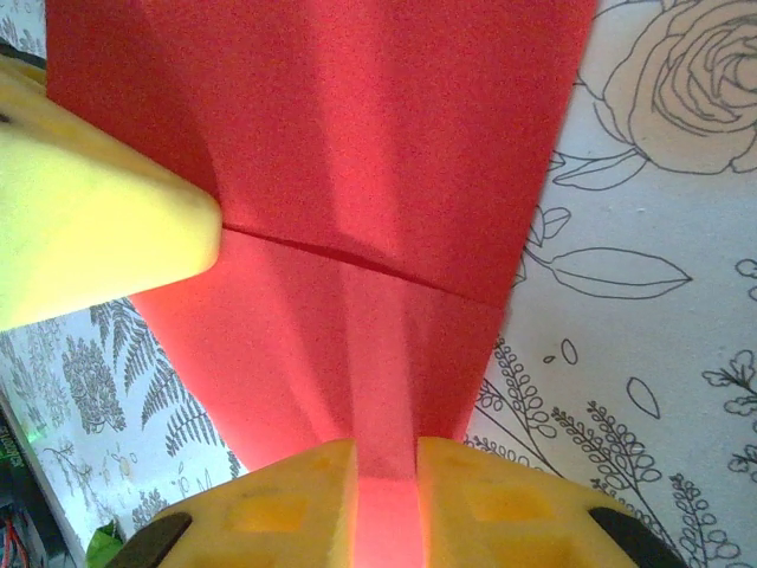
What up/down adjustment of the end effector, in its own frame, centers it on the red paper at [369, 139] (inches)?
2.3 in up.

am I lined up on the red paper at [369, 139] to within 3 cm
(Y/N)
N.

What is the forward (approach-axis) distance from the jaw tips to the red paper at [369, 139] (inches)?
Around 0.9 in.

